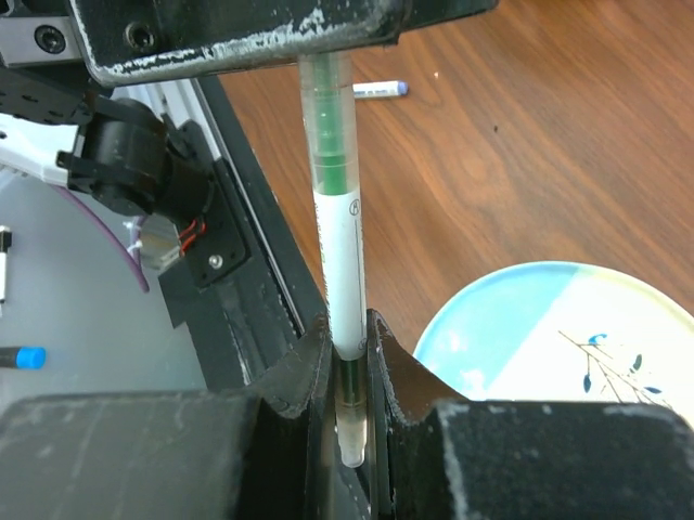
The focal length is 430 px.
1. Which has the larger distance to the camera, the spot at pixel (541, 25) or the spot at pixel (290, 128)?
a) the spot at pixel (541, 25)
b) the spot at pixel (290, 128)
b) the spot at pixel (290, 128)
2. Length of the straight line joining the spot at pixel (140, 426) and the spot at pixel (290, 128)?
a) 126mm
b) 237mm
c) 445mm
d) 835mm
c) 445mm
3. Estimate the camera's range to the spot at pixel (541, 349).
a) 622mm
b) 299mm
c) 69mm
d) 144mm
b) 299mm
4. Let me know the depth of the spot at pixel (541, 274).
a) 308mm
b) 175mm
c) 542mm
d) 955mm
a) 308mm
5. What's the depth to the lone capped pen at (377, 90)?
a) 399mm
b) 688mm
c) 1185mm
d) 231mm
a) 399mm
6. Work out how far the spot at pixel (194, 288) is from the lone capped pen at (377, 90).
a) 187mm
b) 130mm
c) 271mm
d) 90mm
c) 271mm
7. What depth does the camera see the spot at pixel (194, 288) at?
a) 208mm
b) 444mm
b) 444mm
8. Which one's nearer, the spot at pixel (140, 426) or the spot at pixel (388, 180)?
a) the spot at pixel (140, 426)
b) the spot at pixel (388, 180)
a) the spot at pixel (140, 426)
